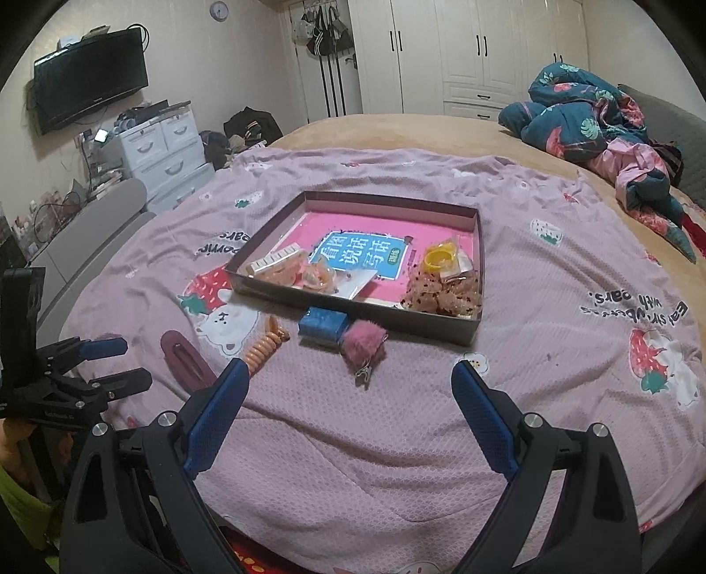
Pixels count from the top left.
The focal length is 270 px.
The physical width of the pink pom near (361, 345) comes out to 3.7 centimetres.
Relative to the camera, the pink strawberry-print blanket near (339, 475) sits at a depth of 17.3 centimetres.
